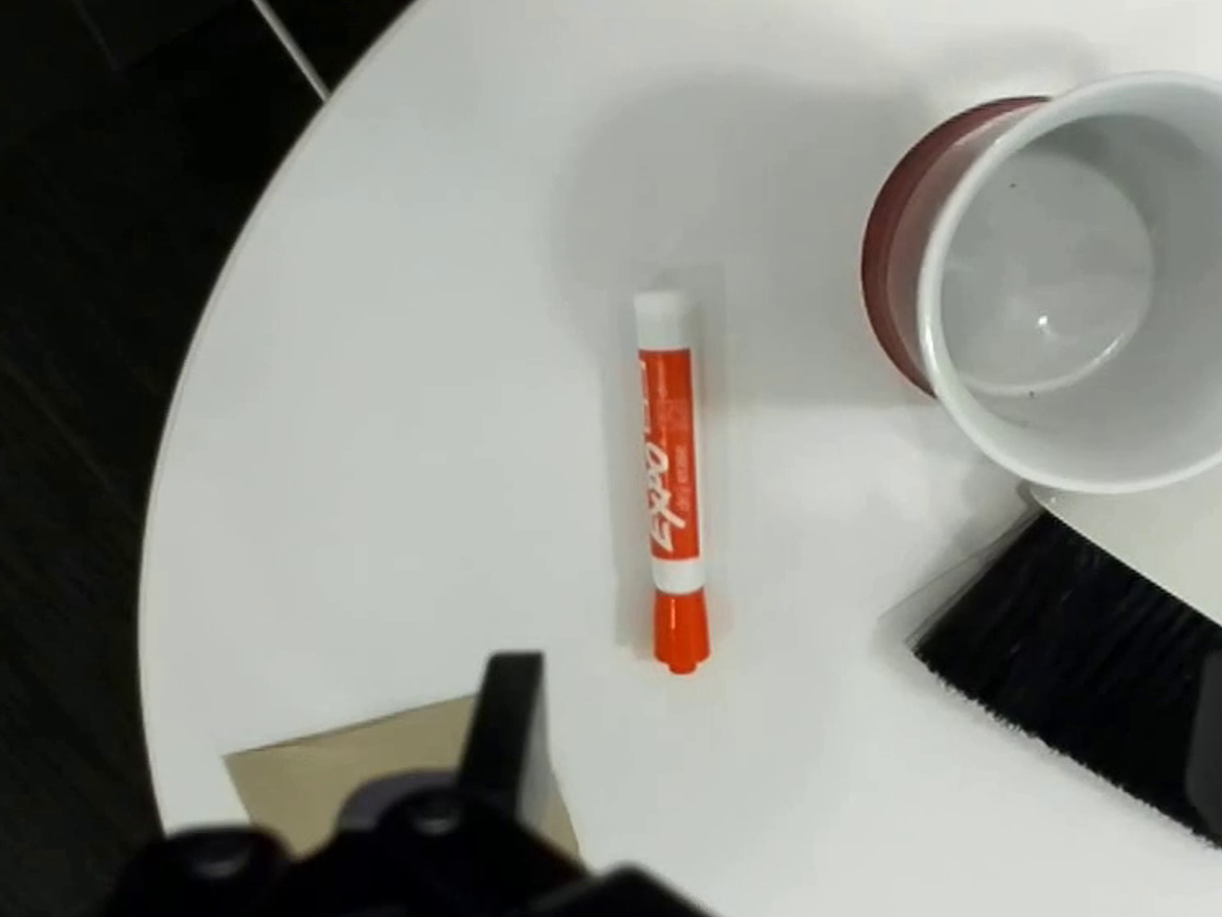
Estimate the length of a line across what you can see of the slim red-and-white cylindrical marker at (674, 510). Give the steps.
True size ≈ 12.0 cm
Endpoints: (662, 291), (683, 673)
Size in pixels = √((683 − 662)² + (673 − 291)²) = 383 px
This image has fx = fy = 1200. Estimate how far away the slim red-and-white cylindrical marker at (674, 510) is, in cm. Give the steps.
Depth = focal length × true size ÷ size in pixels = 1200 × 12.0 ÷ 383 = 37.6 cm
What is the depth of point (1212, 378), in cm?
31.1
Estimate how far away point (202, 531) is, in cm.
37.2
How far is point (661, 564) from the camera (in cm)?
38.0
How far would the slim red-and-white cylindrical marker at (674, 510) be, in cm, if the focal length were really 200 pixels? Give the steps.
Depth = focal length × true size ÷ size in pixels = 200 × 12.0 ÷ 383 = 6.3 cm
